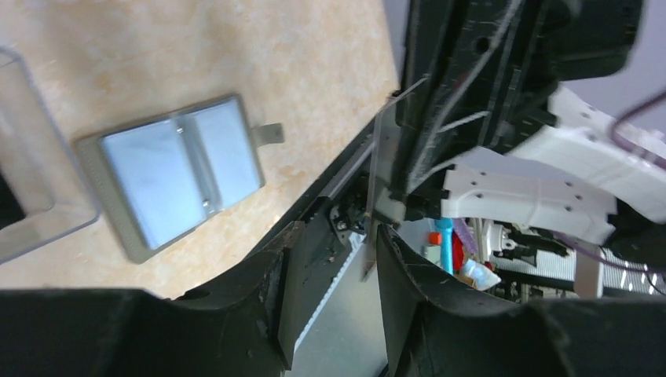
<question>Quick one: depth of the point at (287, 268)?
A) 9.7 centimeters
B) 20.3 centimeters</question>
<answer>A</answer>
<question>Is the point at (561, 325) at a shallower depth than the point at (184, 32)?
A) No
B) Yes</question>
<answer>B</answer>
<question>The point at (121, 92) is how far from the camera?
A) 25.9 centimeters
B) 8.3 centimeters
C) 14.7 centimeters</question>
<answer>A</answer>
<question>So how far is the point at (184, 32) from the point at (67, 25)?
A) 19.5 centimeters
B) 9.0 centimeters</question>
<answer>B</answer>
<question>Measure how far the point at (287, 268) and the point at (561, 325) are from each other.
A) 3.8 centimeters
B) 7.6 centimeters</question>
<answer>B</answer>
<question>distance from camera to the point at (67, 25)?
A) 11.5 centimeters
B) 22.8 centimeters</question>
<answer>B</answer>
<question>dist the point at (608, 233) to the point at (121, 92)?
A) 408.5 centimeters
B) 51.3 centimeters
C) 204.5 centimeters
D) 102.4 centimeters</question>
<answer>B</answer>
